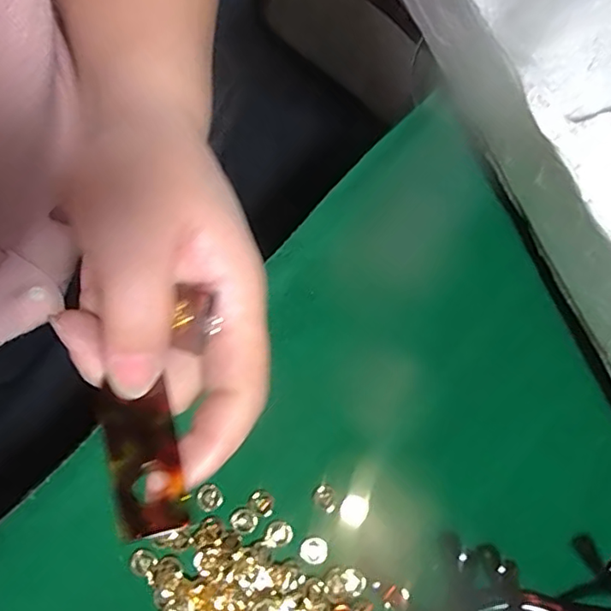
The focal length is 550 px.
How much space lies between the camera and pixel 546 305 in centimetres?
30.0

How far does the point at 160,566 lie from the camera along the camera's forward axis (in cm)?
26.3

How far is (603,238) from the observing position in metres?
0.243

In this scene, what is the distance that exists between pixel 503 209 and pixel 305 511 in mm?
195

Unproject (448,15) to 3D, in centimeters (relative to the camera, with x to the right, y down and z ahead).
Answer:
(7.5, -15.1, 28.9)

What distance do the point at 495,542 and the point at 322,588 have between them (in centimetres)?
8.9

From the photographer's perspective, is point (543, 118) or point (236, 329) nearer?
point (236, 329)

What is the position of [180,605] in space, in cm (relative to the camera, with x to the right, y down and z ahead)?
(-5.8, 13.9, 25.7)

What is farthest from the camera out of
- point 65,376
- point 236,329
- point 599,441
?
point 65,376

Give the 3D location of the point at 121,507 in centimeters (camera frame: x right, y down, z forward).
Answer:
(-5.2, 5.7, 15.6)

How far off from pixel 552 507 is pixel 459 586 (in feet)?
0.203

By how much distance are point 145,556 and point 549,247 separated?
253 millimetres

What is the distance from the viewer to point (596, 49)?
0.319 meters

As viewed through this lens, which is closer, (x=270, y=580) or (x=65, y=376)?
(x=270, y=580)

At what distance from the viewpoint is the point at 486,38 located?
0.269 m

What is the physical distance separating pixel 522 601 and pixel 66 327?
0.242m

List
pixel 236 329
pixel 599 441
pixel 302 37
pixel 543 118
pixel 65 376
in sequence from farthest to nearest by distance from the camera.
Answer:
1. pixel 302 37
2. pixel 65 376
3. pixel 599 441
4. pixel 543 118
5. pixel 236 329

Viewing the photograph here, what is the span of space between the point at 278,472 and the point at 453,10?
0.825 feet

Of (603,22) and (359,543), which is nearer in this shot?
(359,543)

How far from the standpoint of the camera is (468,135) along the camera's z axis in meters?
0.311

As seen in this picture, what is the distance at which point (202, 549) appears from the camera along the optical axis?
0.869 feet

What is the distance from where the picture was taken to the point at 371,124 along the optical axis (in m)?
1.111

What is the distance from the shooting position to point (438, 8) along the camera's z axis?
0.966 feet
